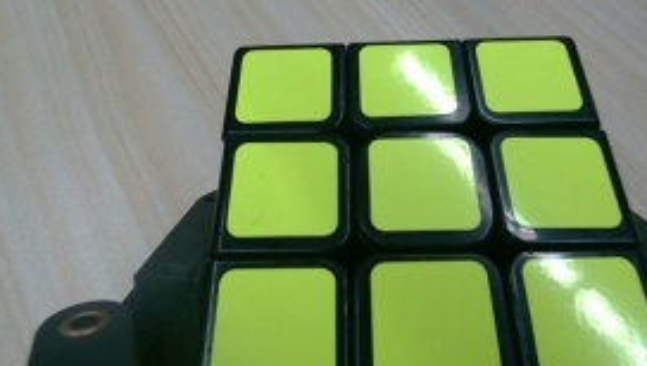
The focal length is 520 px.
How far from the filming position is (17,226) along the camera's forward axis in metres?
0.137

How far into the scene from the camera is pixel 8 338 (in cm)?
12.2

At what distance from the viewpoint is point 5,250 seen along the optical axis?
0.439 feet

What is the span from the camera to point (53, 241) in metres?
0.134

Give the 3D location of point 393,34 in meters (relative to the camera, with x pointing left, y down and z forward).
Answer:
(-0.023, -0.047, 0.164)

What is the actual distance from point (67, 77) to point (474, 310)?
0.490 ft

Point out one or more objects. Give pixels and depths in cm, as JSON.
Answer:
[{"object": "puzzle cube", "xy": [426, 226], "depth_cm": 6.3}]

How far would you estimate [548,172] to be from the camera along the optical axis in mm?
65

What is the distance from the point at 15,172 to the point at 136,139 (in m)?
0.033

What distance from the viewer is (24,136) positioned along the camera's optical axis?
0.499 ft

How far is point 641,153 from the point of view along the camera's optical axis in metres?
0.135

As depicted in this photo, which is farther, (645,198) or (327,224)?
(645,198)

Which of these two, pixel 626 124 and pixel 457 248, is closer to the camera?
pixel 457 248

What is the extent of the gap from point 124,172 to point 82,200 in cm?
1.3

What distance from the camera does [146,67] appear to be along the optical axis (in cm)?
16.3

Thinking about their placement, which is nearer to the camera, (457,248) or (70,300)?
(457,248)

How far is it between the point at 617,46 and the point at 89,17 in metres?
0.171

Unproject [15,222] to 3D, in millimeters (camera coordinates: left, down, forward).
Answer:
(79, 10, 138)
